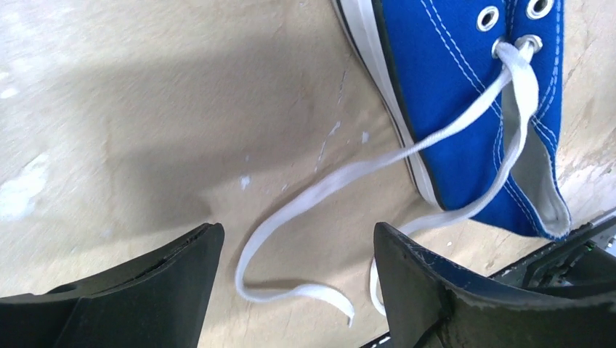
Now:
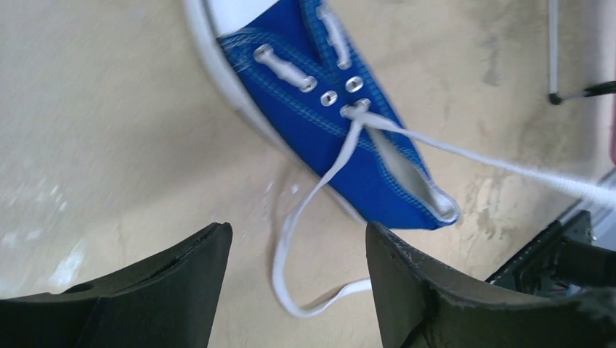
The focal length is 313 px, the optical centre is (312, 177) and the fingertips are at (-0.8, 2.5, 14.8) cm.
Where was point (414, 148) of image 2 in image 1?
[559, 128]
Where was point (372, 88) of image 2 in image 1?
[558, 20]
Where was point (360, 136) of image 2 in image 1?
[500, 93]
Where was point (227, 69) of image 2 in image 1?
out of view
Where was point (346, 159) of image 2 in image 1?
[464, 125]
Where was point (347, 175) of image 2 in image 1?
[450, 143]
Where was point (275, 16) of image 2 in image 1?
out of view
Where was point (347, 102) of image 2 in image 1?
[506, 32]
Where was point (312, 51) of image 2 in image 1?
out of view
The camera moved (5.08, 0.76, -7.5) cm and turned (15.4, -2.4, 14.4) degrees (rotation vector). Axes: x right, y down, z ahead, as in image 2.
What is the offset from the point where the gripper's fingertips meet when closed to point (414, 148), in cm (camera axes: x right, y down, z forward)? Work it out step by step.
Same point in image 1: (559, 128)
Lens distortion: small
Corrected for the turn = (559, 128) rotated by (-15.4, 2.4, -14.4) degrees = (563, 150)
Disparity in x = 563 - 414 = 149 px
Pixels from centre = 563 - 312 = 251 px
Depth = (focal length · move right - pixels from centre · move ahead) / disparity = (313 · 5.08 - 251 · (-7.5)) / 149 = (1590.04 - (-1882.5)) / 149 = 3472.54 / 149 = 23.3 cm
Right of the camera = (x - centre x) · depth / focal length = (414 - 312) · 23.3 / 313 = 7.6 cm
Down from the camera = (y - centre y) · depth / focal length = (148 - 177) · 23.3 / 313 = -2.2 cm
From the fingertips = (right, down, depth) - fingertips = (7.6, -2.2, 23.3) - (-0.8, 2.5, 14.8) = (8.4, -4.7, 8.5) cm
Between the fingers? no
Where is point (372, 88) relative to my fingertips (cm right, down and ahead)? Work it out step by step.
Same point in image 1: (558, 20)
Lens distortion: small
Corrected for the turn = (558, 20) rotated by (-15.4, 2.4, -14.4) degrees = (517, 60)
Disparity in x = 517 - 372 = 145 px
Pixels from centre = 517 - 312 = 205 px
Depth = (focal length · move right - pixels from centre · move ahead) / disparity = (313 · 5.08 - 205 · (-7.5)) / 145 = (1590.04 - (-1537.5)) / 145 = 3127.54 / 145 = 21.6 cm
Right of the camera = (x - centre x) · depth / focal length = (372 - 312) · 21.6 / 313 = 4.1 cm
Down from the camera = (y - centre y) · depth / focal length = (88 - 177) · 21.6 / 313 = -6.1 cm
From the fingertips = (right, down, depth) - fingertips = (4.1, -6.1, 21.6) - (-0.8, 2.5, 14.8) = (4.9, -8.6, 6.8) cm
Between the fingers? no
